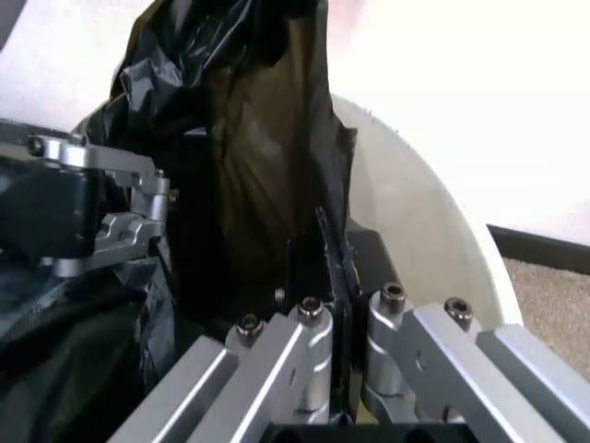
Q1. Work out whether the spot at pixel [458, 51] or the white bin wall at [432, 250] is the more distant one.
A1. The spot at pixel [458, 51] is the farther one.

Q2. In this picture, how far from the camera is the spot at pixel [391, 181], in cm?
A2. 26.3 centimeters.

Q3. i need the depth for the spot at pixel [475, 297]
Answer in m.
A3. About 0.203 meters from the camera.

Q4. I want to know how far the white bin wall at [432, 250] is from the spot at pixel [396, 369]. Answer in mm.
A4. Best guess: 172 millimeters.

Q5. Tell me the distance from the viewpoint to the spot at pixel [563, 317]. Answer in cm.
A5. About 52.1 centimeters.

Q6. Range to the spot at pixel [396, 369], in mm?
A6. The spot at pixel [396, 369] sits about 90 millimeters away.

